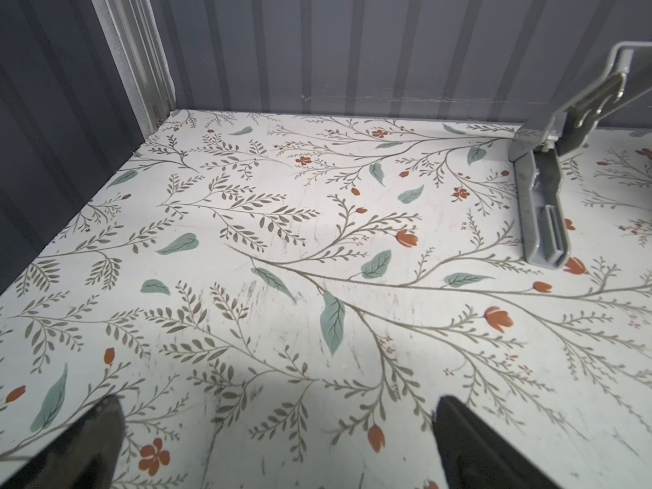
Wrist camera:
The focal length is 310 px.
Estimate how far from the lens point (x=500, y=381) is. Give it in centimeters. 18.0 cm
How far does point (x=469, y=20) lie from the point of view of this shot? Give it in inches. 13.1 in
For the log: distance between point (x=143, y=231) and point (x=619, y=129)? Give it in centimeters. 45.9 cm
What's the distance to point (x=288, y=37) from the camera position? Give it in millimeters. 350 mm
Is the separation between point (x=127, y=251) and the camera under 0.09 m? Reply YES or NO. NO
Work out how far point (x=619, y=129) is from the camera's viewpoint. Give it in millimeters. 351 mm
